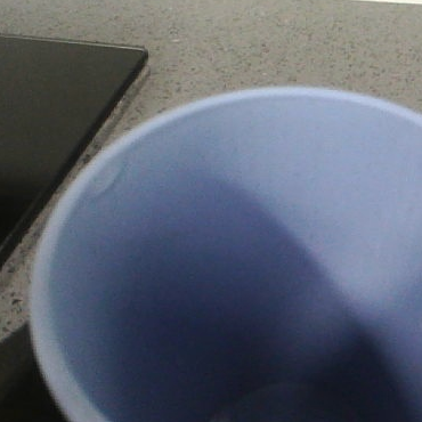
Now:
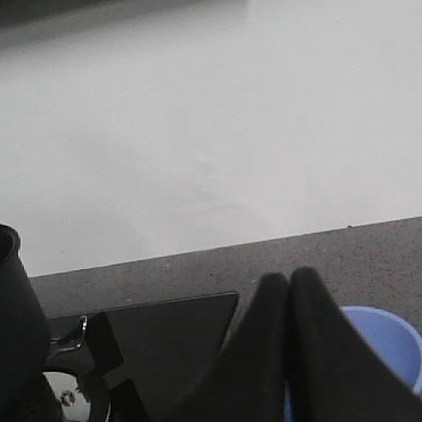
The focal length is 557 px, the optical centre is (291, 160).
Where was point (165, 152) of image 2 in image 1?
out of view
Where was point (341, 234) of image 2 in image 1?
[315, 5]
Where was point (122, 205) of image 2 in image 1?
out of view
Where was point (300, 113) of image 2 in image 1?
out of view
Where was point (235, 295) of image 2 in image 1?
[143, 54]
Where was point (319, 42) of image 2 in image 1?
out of view
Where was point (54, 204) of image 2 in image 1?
out of view
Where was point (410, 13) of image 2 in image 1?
out of view
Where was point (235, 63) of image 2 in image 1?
out of view
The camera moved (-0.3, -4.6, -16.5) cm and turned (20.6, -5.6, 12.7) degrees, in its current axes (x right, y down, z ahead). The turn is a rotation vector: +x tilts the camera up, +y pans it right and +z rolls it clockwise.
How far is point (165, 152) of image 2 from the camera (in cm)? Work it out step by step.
Match in image 1: out of view, so can't triangulate
Depth by eye ~ 58.7 cm
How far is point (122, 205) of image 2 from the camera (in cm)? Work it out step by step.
Match in image 1: out of view, so can't triangulate
Depth by eye ~ 61.8 cm
